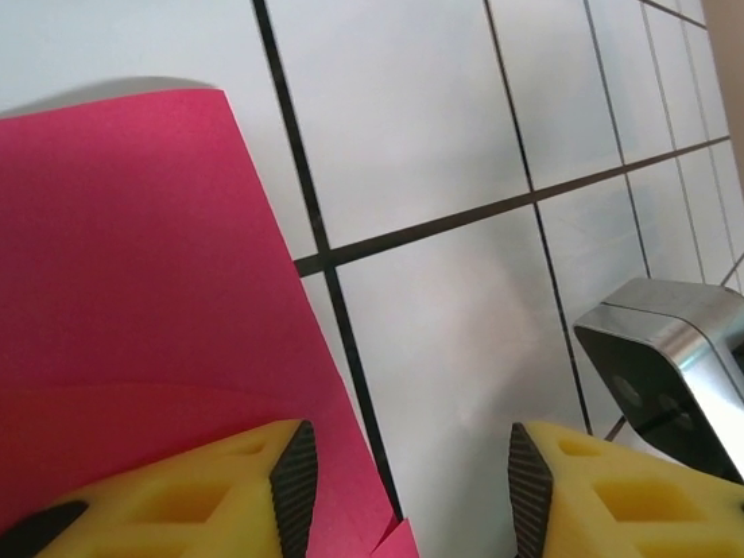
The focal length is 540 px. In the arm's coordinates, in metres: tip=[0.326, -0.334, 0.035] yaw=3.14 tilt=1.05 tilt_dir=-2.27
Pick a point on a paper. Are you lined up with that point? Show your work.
Paper: pixel (132, 260)
Going straight down, the gripper lands at: (325, 438)
Error right in the image: about -0.042 m
Error up in the image: about 0.029 m
Image right, in the arm's axes = (cos(yaw), sin(yaw)) = (cos(3.14), sin(3.14)) = (-1.000, 0.002)
Image up, in the arm's axes = (-sin(yaw), cos(yaw)) = (-0.002, -1.000)
Move = error right * image right + error up * image up = -0.042 * (-1.000, 0.002) + 0.029 * (-0.002, -1.000) = (0.042, -0.029) m
Goal = tip + move = (0.326, -0.334) + (0.042, -0.029) = (0.368, -0.363) m
Distance to move = sqrt(0.042^2 + (-0.029)^2) = 0.051 m
Lined up (within 0.02 m)? 0.051 >= 0.02, so no
